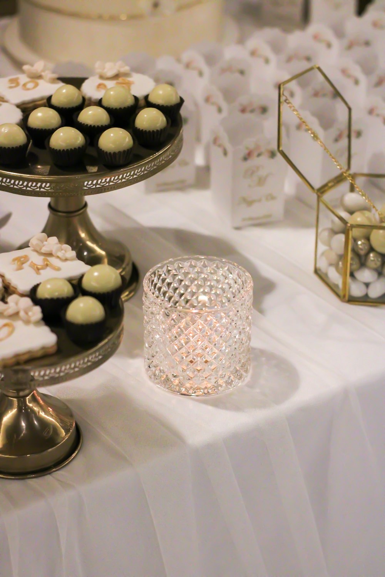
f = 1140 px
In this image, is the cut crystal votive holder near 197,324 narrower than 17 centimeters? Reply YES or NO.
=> YES
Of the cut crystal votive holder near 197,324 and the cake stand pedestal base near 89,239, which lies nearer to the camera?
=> the cut crystal votive holder
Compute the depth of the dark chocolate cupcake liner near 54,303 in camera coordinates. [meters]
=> 0.740 meters
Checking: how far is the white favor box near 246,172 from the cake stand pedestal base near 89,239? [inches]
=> 6.7 inches
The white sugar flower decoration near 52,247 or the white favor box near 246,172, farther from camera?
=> the white favor box
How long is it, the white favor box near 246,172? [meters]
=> 0.108 meters
